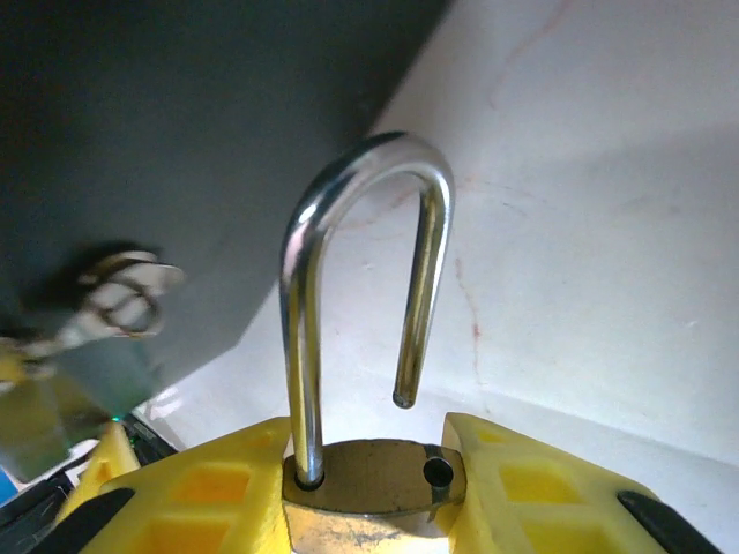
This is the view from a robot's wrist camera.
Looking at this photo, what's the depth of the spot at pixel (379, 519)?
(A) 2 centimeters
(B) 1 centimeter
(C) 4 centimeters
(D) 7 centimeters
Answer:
(D) 7 centimeters
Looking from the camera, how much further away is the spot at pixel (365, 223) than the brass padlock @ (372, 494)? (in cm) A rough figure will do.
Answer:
4 centimeters.
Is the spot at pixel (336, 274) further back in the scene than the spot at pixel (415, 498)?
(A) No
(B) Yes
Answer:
(B) Yes
